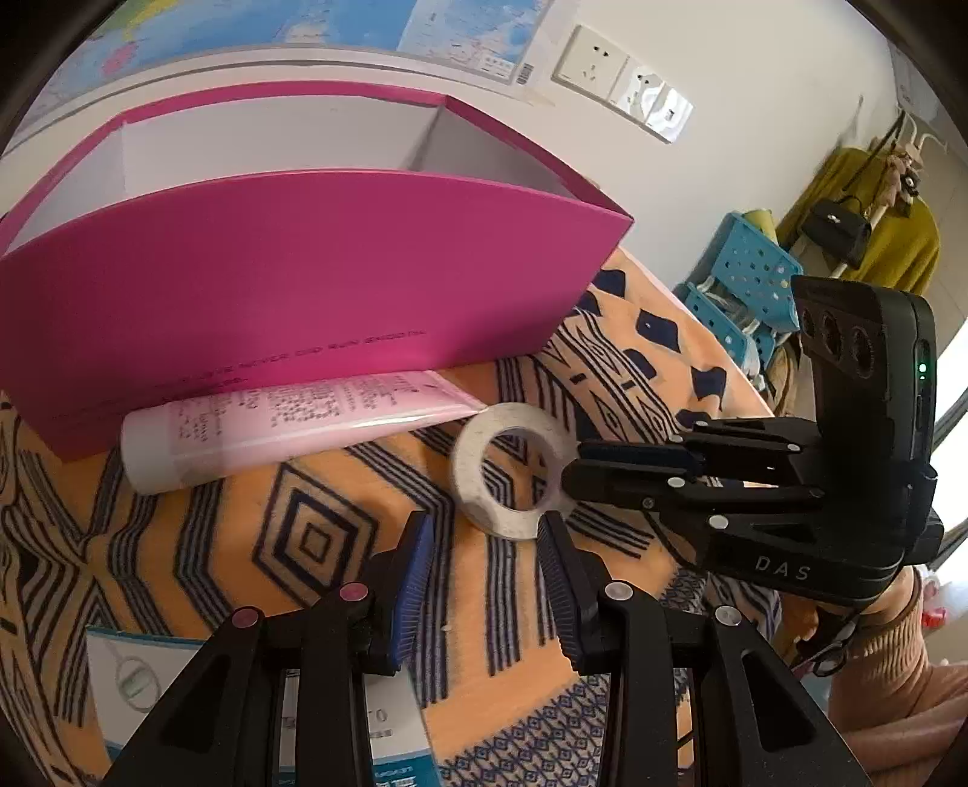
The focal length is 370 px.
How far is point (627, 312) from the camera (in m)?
0.312
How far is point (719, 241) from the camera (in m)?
0.669
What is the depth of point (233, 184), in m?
0.064
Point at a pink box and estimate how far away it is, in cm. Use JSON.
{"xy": [270, 233], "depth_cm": 8.4}
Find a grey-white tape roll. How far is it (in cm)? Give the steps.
Position in the image: (502, 419)
Edges: (509, 538), (516, 403)
Span in pixels = sqrt((516 - 509)^2 + (538 - 403)^2) = 135 px
Physical span ≈ 5.9 cm
Depth = focal length * physical span / span in pixels = 370 * 5.9 / 135 = 16.2 cm
